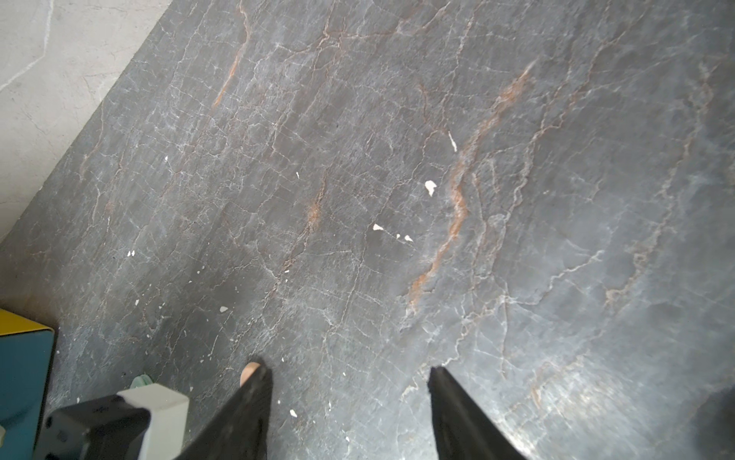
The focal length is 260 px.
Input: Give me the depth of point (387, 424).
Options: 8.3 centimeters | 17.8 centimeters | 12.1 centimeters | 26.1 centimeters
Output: 17.8 centimeters
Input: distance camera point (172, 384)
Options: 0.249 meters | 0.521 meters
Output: 0.249 meters
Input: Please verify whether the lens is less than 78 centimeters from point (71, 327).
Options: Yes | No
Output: Yes
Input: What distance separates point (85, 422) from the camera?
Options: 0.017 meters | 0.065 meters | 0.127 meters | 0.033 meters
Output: 0.127 meters
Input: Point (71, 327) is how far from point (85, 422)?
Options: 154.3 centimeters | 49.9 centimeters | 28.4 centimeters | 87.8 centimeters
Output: 28.4 centimeters
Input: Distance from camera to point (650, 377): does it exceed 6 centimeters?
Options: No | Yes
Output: Yes
